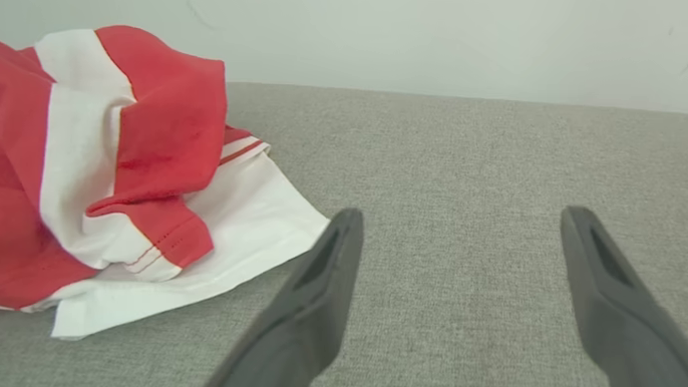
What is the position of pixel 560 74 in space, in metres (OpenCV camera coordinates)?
(0.261, -0.147, 0.554)

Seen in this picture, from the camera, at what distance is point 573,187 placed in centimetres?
28.3

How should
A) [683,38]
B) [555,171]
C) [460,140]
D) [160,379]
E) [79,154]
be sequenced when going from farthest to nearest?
1. [683,38]
2. [460,140]
3. [555,171]
4. [79,154]
5. [160,379]

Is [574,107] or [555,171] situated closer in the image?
[555,171]

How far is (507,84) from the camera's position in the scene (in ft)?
1.895

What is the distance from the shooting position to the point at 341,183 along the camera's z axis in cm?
31.3

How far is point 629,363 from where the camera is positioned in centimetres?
6.7

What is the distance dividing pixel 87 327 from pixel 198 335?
44 millimetres

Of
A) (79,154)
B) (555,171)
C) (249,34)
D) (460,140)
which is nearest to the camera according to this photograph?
(79,154)

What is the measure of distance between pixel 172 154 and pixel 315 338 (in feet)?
0.704

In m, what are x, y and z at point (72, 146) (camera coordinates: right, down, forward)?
(-0.121, -0.021, 0.250)

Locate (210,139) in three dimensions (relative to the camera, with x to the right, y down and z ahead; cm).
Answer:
(-7.0, -2.9, 28.4)

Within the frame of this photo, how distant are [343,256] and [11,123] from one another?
22.0 centimetres

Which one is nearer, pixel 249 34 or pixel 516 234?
pixel 516 234

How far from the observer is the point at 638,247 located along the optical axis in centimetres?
23.4

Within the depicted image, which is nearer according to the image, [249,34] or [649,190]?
[649,190]

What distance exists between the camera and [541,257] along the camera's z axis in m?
0.237

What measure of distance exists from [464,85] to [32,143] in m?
0.462

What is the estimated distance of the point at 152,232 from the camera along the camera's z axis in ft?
0.812

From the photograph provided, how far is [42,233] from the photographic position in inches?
9.64

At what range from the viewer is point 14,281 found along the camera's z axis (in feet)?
0.773

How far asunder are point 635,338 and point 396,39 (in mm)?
560

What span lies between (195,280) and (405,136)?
18.5cm
